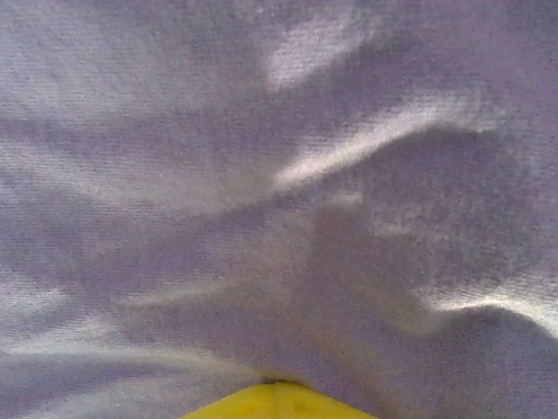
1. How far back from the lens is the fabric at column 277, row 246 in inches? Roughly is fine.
3in
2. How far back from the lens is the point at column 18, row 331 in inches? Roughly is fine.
3in
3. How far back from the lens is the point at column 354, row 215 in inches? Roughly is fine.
3in
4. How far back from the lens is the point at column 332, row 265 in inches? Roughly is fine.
3in
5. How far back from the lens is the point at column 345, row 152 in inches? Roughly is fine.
3in
